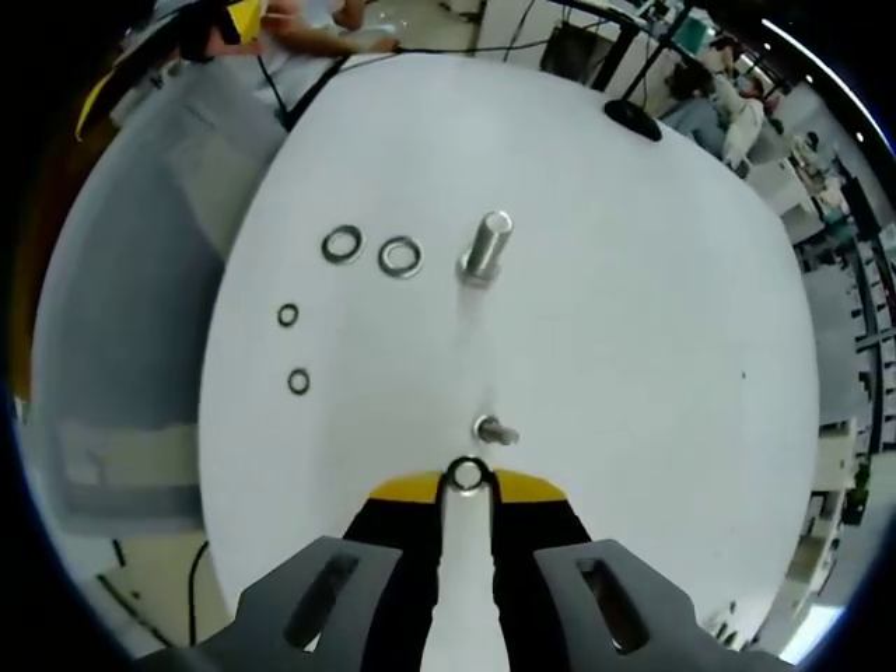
- How wide is the small washer at pixel column 402, row 241, for grasping purposes? Tell me briefly.
- About 1.3 inches across.
- Along the viewing direction, how far away is the small washer at pixel column 402, row 241? Tell me briefly.
- About 8.7 inches from the camera.
